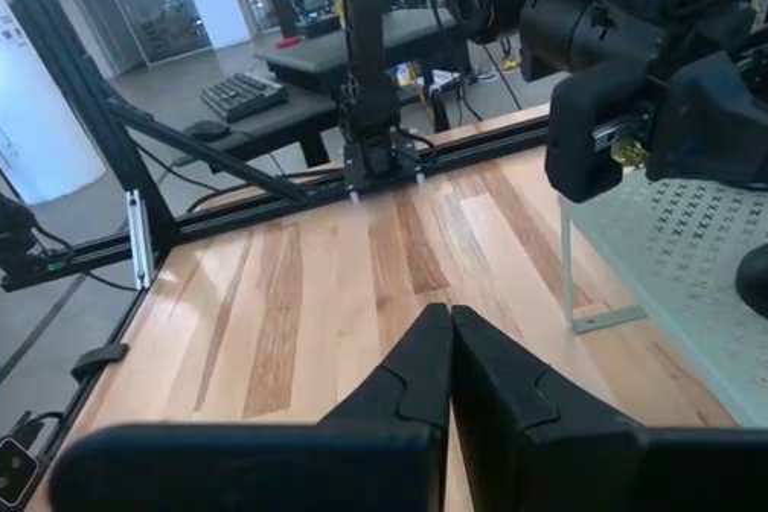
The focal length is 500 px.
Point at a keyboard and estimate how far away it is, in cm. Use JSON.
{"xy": [244, 93], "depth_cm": 111.8}
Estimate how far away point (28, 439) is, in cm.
43.0
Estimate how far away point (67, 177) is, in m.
3.558
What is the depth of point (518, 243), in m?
0.561
